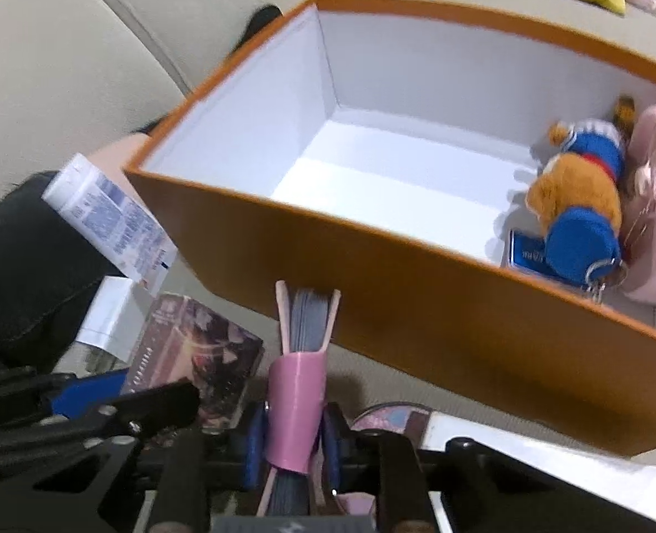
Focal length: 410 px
Give me the depth of the photo card box at 201,360. No need to be exact.
Roughly 18 centimeters.
Estimate the camera's range to the orange box at 355,283. No need to be exact.
Roughly 17 centimeters.
is the plush bear at 572,200 closer than 11 centimeters to the camera
No.
Please report the distance between the lens and the white sheet at 597,476. No need to be exact.
Roughly 14 centimeters.
What's farther from the viewpoint: the spot at 51,353 or the spot at 139,140?
The spot at 139,140.
Compare the spot at 187,134 with the spot at 134,375: which one is closer to the camera?
The spot at 134,375.
the spot at 615,248 or the spot at 564,94 nearer to camera
The spot at 615,248.
If I'm looking through this camera, how far away is the spot at 402,7? No need to be exact.
Roughly 25 centimeters.
